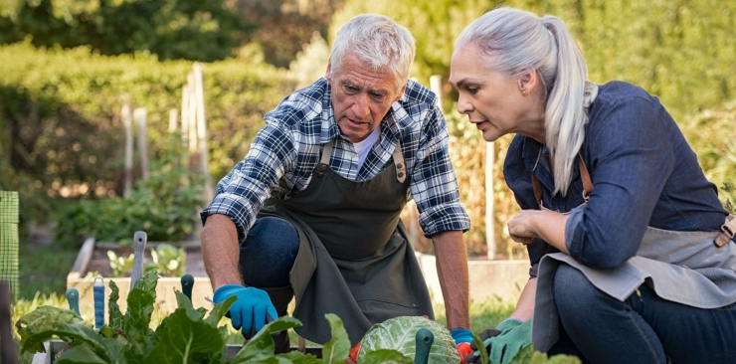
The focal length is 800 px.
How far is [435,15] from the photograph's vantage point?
465 inches

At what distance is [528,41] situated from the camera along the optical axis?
2.17 metres

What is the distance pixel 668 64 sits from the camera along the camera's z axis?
7.71 metres

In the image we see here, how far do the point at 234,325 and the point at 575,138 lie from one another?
3.59 feet

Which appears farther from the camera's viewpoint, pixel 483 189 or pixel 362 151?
pixel 483 189

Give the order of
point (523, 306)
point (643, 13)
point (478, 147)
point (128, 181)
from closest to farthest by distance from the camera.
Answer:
1. point (523, 306)
2. point (478, 147)
3. point (643, 13)
4. point (128, 181)

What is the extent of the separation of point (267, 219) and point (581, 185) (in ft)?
3.92

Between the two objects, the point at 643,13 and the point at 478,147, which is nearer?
the point at 478,147

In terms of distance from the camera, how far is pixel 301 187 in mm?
2961

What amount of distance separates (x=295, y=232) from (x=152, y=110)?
9450mm

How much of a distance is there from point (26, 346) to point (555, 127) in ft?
4.94

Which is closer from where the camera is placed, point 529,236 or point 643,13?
point 529,236

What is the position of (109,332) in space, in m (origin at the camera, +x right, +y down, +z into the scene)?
(-0.66, 0.39, 2.04)

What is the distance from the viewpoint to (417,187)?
10.1ft

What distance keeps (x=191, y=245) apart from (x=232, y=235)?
4.12 metres

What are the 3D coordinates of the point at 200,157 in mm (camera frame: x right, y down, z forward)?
(-1605, -233, 7625)

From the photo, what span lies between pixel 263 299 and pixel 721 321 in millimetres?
1258

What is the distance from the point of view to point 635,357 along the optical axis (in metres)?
2.07

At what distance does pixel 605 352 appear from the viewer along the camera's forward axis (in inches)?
82.6

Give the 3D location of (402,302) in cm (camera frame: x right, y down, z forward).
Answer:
(14, 48, 314)

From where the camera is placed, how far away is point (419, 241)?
616cm

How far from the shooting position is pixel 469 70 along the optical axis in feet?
7.25

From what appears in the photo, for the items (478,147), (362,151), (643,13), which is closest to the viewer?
(362,151)
